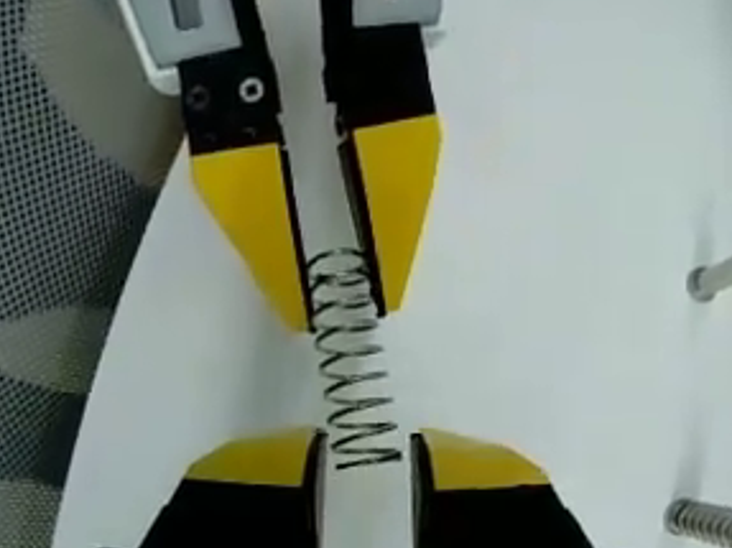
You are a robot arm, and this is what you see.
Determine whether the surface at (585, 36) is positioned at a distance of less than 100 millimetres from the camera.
no
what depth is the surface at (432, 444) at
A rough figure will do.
11 centimetres.
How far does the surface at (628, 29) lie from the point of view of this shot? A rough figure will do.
It's 25 centimetres away.
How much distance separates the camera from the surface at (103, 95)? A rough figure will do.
It's roughly 21 centimetres from the lens.
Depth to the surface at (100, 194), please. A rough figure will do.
About 23 centimetres from the camera.
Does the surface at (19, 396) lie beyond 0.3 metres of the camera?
no
